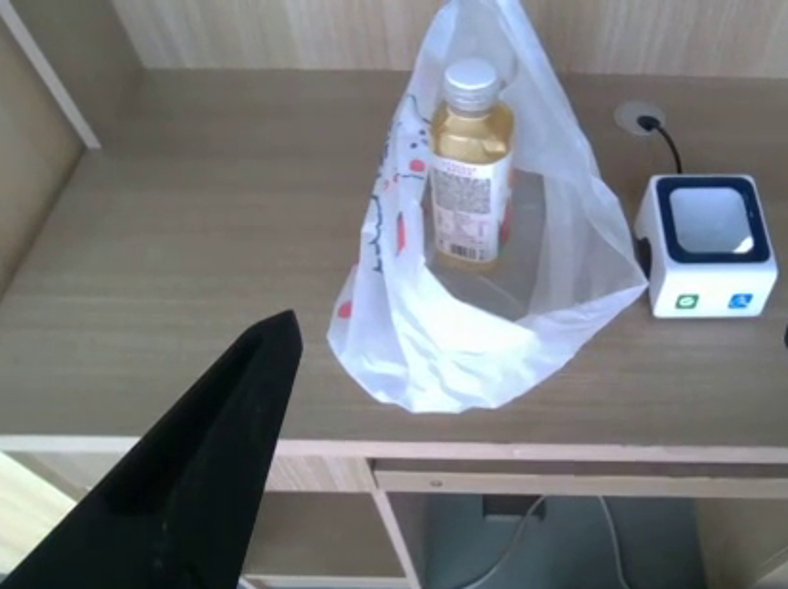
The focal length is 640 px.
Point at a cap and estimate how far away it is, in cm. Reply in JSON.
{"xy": [472, 77], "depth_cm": 43.5}
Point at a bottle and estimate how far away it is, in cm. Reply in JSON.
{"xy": [472, 122], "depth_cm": 45.3}
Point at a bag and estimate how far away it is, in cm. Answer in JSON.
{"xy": [441, 353], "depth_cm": 42.7}
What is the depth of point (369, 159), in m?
0.656
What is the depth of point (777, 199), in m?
0.632
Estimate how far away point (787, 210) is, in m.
0.623
